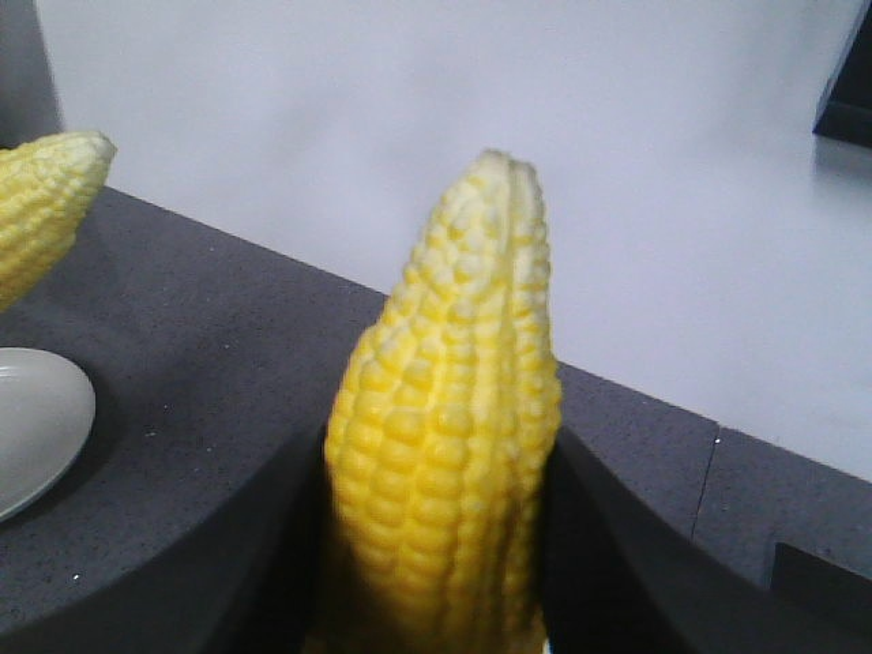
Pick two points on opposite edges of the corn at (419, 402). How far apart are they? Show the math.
Actual size ≈ 3.4 cm
Endpoints: (337, 397), (559, 412)
Apparent size = √((559 − 337)² + (412 − 397)²) = 223 px
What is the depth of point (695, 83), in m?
0.487
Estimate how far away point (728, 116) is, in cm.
48.9
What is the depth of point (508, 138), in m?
0.576
